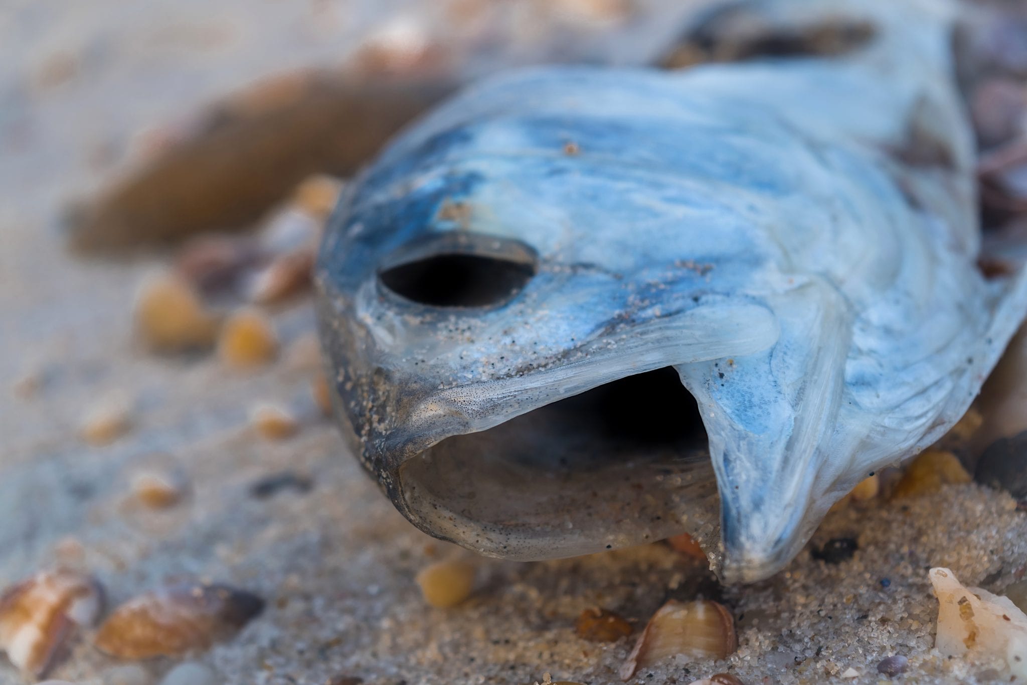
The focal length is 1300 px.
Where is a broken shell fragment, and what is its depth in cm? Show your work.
Position in the image: (176, 621)
Endpoints: (96, 639), (262, 600)
Size in the image = sqrt((262 - 96)^2 + (639 - 600)^2) = 171 px
True size ≈ 1.1 cm
Distance from the camera = focal length * true size / size in the image = 1300 * 1.1 / 171 = 8.4 cm
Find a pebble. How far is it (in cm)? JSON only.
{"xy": [173, 314], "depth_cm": 12.2}
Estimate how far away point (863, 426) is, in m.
0.07
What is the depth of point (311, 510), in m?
0.10
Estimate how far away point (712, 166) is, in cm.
8.0
